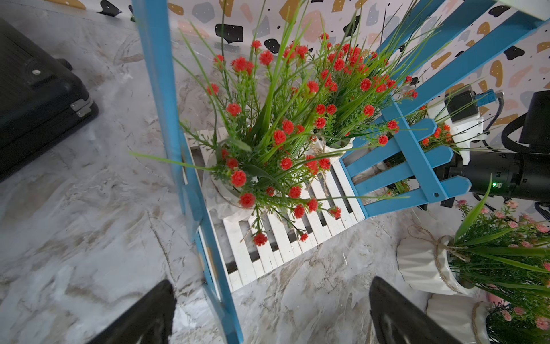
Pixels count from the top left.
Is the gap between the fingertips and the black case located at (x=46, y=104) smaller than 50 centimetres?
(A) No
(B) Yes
B
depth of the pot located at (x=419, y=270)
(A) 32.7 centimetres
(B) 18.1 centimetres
A
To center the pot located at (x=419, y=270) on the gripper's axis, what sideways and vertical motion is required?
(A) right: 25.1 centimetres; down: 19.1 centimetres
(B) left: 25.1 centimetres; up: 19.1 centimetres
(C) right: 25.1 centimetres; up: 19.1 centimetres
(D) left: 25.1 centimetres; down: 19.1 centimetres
A
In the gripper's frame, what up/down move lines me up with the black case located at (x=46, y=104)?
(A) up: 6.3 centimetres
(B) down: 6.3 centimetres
A
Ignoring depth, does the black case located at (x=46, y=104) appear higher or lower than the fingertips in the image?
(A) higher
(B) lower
A
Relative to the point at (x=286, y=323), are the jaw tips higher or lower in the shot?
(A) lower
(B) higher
B
